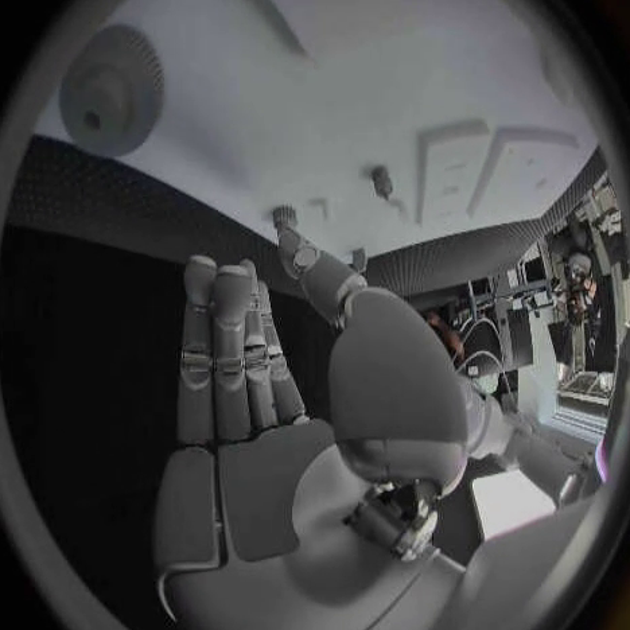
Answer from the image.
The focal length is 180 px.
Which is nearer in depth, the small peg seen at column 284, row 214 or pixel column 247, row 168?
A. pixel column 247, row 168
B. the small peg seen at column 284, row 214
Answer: A
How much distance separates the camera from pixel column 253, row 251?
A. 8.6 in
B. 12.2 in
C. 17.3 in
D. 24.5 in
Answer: A
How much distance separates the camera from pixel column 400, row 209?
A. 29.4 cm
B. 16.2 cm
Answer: B
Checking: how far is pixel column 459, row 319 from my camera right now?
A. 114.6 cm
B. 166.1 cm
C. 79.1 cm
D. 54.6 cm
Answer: A
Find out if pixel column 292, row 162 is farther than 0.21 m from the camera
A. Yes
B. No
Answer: B
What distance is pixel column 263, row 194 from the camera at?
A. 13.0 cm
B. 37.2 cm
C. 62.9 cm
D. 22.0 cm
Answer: A
